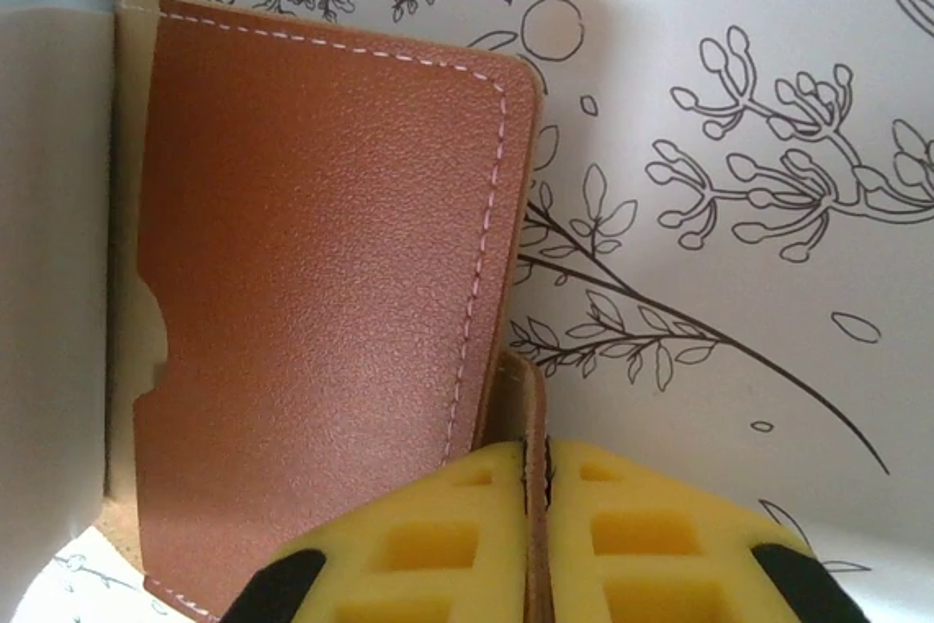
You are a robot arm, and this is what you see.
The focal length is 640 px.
(1) Distance from the end of the fingers to the brown wallet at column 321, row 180, please.
Solution: Straight-line range from the fingertips to the brown wallet: 53 mm.
